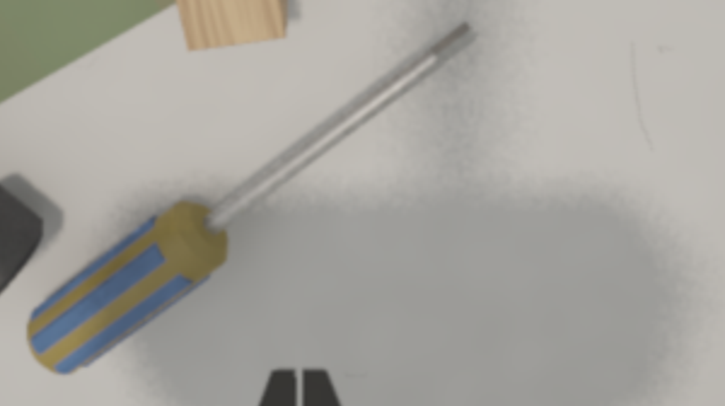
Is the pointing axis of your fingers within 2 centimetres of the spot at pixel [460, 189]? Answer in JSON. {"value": false}
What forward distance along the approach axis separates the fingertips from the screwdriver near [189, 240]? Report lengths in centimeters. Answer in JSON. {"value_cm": 5.6}
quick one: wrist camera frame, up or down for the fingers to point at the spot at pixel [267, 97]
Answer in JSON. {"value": "up"}
